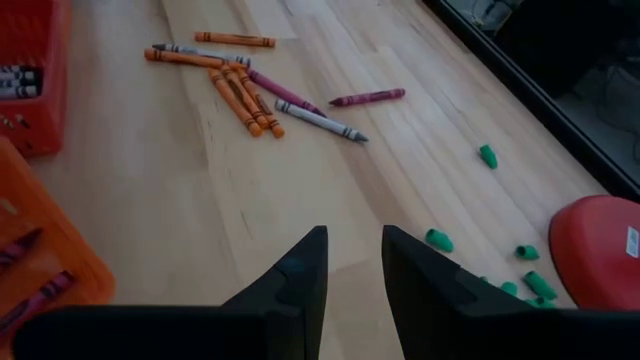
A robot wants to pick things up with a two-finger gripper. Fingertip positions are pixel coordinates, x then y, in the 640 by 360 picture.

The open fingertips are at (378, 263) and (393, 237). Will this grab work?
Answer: No

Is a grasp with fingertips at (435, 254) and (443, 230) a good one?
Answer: Yes

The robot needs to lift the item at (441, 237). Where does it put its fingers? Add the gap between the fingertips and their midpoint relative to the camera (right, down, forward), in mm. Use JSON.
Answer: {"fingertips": [[431, 270], [444, 215]], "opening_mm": 54, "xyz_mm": [90, 47, 253]}

